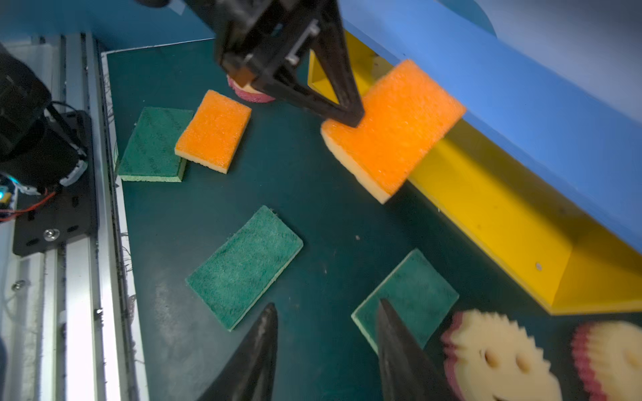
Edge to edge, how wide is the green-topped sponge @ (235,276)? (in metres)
0.070

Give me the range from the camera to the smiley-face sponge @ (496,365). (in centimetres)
22.9

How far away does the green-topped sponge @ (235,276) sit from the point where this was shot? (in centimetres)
24.7

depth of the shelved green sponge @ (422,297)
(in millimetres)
266

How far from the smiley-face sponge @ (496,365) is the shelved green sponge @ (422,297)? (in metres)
0.084

